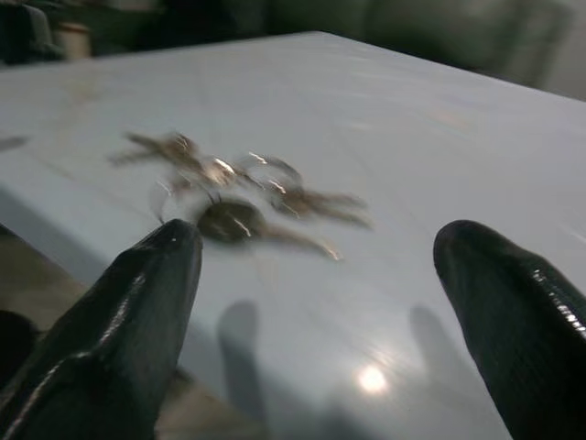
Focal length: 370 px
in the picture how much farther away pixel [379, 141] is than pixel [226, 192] 12 cm
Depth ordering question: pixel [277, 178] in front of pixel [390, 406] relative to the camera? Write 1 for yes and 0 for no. 0
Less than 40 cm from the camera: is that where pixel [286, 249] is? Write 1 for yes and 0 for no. 1
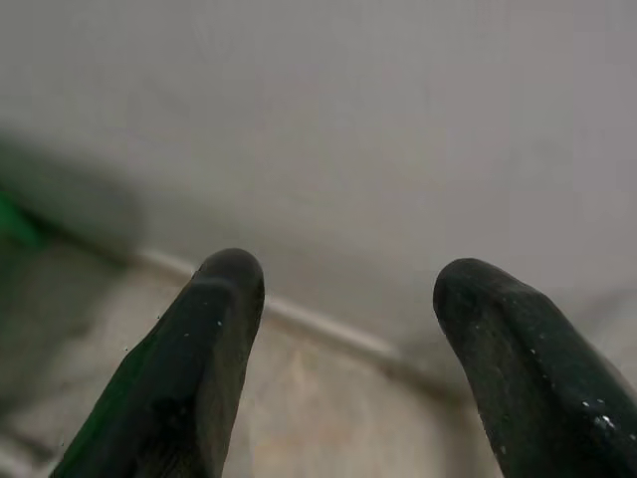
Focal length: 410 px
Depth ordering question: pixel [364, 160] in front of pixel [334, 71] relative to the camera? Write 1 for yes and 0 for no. 0
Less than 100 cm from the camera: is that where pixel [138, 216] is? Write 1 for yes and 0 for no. 1
